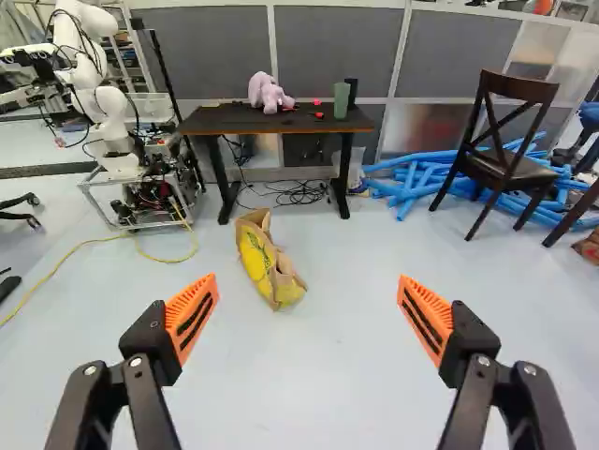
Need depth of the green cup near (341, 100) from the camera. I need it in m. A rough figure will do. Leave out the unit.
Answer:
1.3
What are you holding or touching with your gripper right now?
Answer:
My gripper is open and isn't holding or touching anything.
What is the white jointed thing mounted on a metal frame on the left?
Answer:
It is a robot arm.
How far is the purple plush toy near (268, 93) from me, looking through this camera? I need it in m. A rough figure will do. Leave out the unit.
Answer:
1.4
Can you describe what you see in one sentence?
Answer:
I see a workspace with a pale floor, a dark table with a few items on it, a brown and yellow bag on the floor, a white robot arm on a metal frame to the left, and a wooden chair beside a pile of blue tubes to the right.
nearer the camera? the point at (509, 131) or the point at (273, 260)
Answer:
point at (273, 260)
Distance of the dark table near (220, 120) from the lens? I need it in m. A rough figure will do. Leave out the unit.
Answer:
1.3
